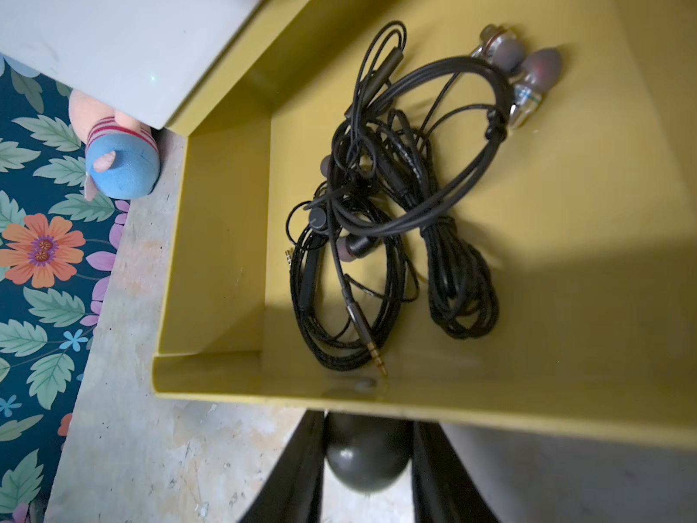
1. How far into the scene is the drawer seen at (219, 227), counting from the camera?
[a] 170 millimeters [b] 85 millimeters
[a] 170 millimeters
2. How far back from the lens is the spot at (165, 453)?
[a] 602 millimeters [b] 382 millimeters [c] 947 millimeters [d] 243 millimeters
[d] 243 millimeters
3. Depth-wise, the spot at (103, 272) or the spot at (273, 299): which comes first?
[a] the spot at (103, 272) [b] the spot at (273, 299)
[b] the spot at (273, 299)
